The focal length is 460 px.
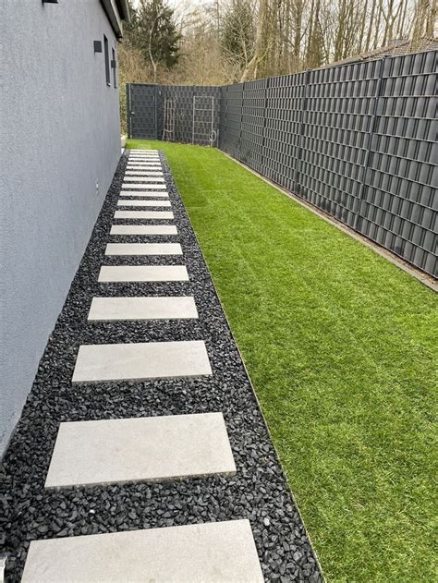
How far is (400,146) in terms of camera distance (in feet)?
14.5

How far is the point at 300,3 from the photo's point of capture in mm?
16984

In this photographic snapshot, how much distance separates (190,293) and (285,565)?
2.34 metres

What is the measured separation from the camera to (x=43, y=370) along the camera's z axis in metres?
2.54

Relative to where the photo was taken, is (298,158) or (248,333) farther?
(298,158)

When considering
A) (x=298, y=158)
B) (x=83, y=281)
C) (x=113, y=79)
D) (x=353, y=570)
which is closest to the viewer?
(x=353, y=570)

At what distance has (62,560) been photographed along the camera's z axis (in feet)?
4.91

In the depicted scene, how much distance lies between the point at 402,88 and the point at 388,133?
1.42ft

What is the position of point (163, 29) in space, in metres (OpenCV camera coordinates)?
(-3.09, -14.51, 25.53)

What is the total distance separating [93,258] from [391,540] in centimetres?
347

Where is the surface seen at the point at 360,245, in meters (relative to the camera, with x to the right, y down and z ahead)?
(1.56, -0.51, 5.07)

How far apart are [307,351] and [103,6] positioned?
6.46 metres

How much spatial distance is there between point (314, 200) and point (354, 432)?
16.7ft

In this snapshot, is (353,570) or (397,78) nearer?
(353,570)

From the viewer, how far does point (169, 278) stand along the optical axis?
3924 millimetres

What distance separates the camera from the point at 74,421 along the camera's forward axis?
7.06ft

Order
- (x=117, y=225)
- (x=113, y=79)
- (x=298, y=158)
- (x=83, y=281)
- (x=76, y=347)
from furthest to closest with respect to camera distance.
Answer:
(x=113, y=79) → (x=298, y=158) → (x=117, y=225) → (x=83, y=281) → (x=76, y=347)

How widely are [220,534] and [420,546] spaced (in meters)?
0.71

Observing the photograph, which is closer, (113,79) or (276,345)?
(276,345)

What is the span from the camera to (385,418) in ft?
7.55

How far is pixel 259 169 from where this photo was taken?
989cm

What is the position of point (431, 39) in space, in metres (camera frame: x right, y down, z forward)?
(4.28, -5.07, 9.28)

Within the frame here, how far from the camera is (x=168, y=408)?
2279 millimetres
